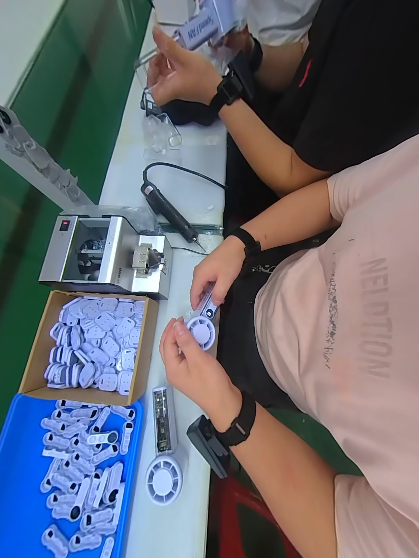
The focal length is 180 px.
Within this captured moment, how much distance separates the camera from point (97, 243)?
384 millimetres

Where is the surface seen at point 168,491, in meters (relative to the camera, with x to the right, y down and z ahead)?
(-0.062, 0.320, 0.275)

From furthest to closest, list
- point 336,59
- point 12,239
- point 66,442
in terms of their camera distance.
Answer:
point 12,239 > point 66,442 > point 336,59

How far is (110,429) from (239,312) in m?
0.381

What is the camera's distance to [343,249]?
24.3 cm

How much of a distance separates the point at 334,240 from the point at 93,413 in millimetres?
521

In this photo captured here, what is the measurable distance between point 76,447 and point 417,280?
1.851 feet

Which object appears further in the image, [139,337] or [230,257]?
[139,337]

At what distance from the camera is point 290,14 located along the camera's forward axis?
54.8cm

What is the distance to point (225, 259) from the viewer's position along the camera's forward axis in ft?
1.072

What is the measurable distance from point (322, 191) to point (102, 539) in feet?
2.314

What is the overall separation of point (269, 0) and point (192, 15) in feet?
1.654

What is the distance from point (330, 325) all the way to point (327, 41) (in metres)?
0.400

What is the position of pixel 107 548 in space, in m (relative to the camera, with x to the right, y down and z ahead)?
(-0.168, 0.443, 0.301)

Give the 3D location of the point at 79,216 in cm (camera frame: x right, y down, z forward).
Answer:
(-23.2, -11.2, 32.7)

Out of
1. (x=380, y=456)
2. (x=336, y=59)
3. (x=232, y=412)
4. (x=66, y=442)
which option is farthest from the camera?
(x=66, y=442)

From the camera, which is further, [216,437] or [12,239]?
[12,239]

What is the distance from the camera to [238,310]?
21.00 inches

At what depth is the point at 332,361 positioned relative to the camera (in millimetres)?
206

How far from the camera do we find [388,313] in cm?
17.9

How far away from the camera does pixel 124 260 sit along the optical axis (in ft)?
1.171

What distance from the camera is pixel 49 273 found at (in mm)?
300

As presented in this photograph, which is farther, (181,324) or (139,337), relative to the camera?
(139,337)
